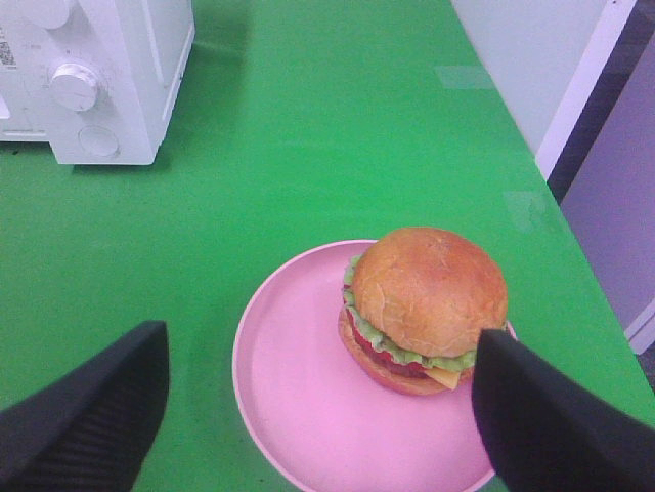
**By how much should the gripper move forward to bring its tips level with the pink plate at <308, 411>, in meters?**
Along where the gripper points, the separation between its tips and the pink plate at <308, 411> is 0.189 meters.

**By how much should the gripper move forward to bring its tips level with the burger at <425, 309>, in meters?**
Along where the gripper points, the separation between its tips and the burger at <425, 309> is 0.181 meters.

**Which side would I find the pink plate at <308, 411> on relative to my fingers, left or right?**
In this image, the pink plate at <308, 411> sits on the gripper's left.

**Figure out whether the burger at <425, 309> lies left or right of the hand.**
The burger at <425, 309> lies to the gripper's right.

